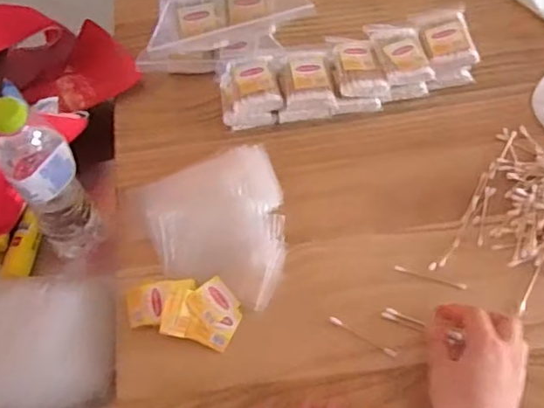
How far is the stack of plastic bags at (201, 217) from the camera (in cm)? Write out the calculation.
Edge pixels: (255, 144), (255, 311)
True span ≈ 17.3 cm
Span in the image = 311 − 144 = 167 px
Focal length ≈ 580 px
Distance from the camera = focal length × true span ÷ span in the image = 580 × 17.3 ÷ 167 = 60.1 cm
